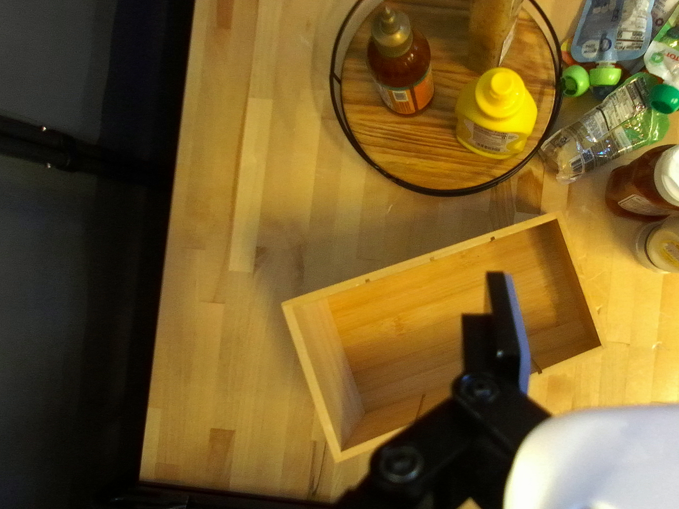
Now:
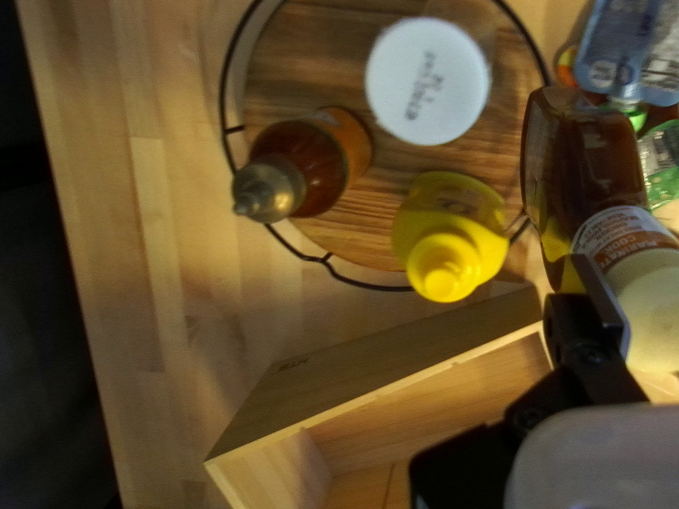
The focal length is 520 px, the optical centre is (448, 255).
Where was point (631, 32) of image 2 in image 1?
[607, 21]
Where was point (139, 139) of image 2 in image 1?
[255, 99]
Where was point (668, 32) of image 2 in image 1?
[631, 14]
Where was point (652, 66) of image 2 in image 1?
[623, 36]
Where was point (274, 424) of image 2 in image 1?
[343, 281]
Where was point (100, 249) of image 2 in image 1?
[199, 185]
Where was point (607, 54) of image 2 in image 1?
[592, 36]
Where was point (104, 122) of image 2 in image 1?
[231, 86]
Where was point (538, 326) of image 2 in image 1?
[558, 214]
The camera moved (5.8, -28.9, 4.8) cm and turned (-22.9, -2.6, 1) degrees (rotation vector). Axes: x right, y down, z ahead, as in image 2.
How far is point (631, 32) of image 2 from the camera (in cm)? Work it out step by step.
Match in image 1: (607, 21)
Lens distortion: small
Without the rotation = (607, 21) rotated by (22.9, 2.6, -1) degrees = (686, -319)
Shift in y = -319 - 32 = -351 px
Pixels from centre = -319 - 255 = -574 px
Depth = (focal length × move down - pixels from centre × move ahead) / shift = (520 × (-28.9) - (-574) × 4.8) / (-351) = (-15028 - (-2755.2)) / (-351) = -12272.8 / (-351) = 35.0 cm
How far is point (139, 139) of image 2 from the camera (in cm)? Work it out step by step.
Match in image 1: (255, 99)
Lens distortion: small
Without the rotation = (255, 99) rotated by (22.9, 2.6, -1) degrees = (234, -165)
Shift in y = -165 - 139 = -304 px
Pixels from centre = -165 - 255 = -420 px
Depth = (focal length × move down - pixels from centre × move ahead) / shift = (520 × (-28.9) - (-420) × 4.8) / (-304) = (-15028 - (-2016)) / (-304) = -13012 / (-304) = 42.8 cm
